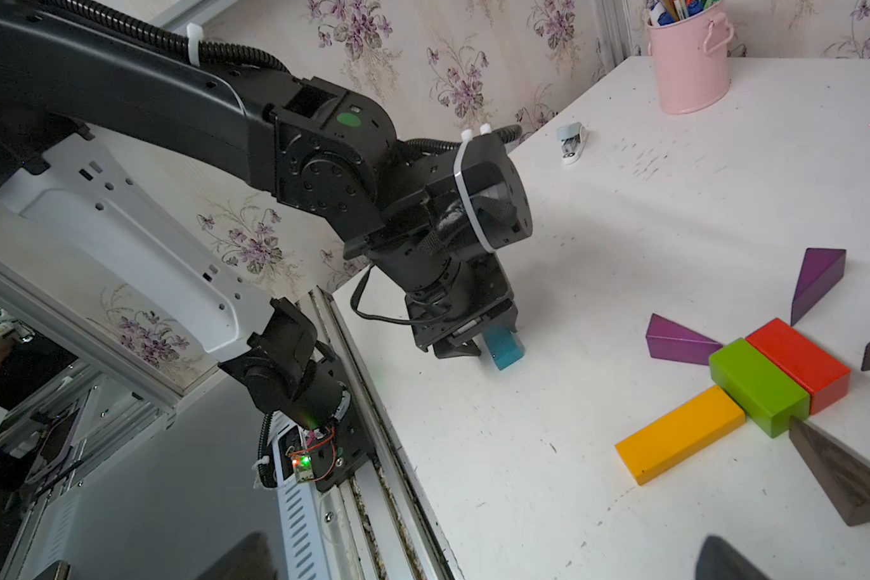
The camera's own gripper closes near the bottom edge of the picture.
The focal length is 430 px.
How far is the yellow block at (707, 416) from the end of the gripper fingers? Roughly 11.3 in.
How far is the red block at (788, 349) from the end of the gripper fingers? Roughly 12.4 in.
How far is the green block at (758, 386) from the end of the gripper fingers? Roughly 11.4 in.
